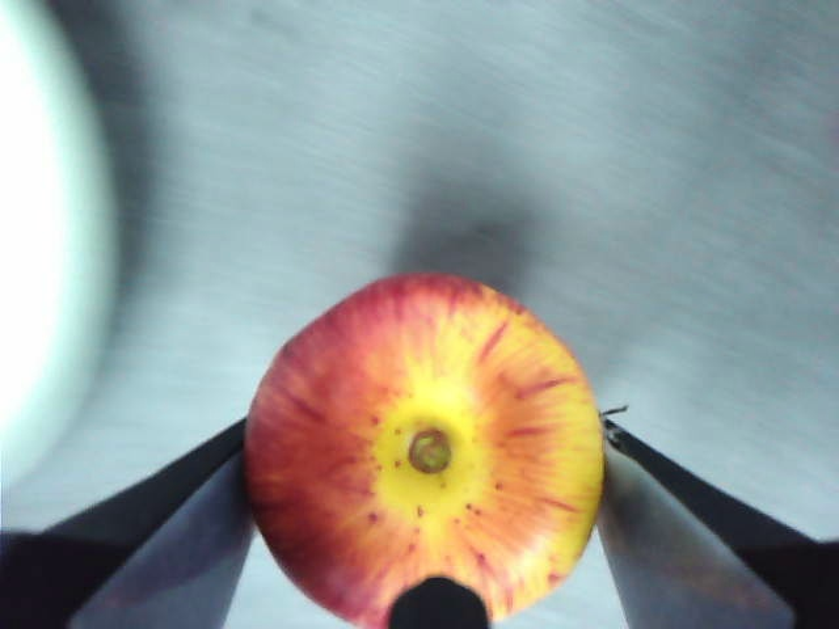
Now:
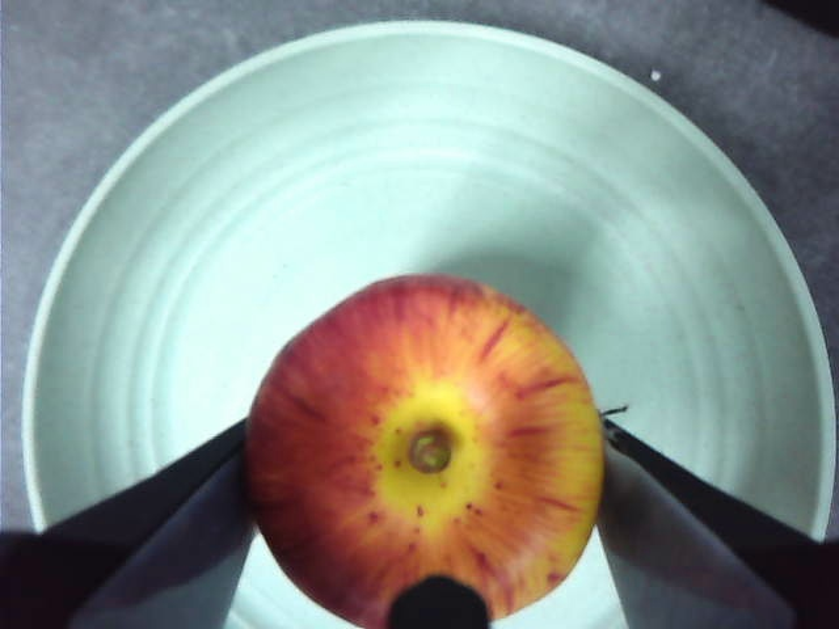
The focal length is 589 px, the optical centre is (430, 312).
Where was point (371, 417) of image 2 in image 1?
moved
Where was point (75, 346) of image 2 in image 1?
out of view
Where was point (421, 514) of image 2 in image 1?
moved
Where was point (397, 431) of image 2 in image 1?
moved
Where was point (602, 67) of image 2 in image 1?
out of view
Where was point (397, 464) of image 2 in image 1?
moved
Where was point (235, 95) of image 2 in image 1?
out of view
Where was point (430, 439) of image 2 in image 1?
moved
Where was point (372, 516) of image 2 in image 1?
moved
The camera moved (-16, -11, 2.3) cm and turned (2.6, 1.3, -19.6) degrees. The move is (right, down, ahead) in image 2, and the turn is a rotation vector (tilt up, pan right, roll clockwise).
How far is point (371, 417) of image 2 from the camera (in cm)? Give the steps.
Same point in image 1: it moved, so can't triangulate
Depth by eye ~ 9.7 cm
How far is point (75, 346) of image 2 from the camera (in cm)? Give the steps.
Same point in image 1: out of view, so can't triangulate
Depth by eye ~ 16.0 cm
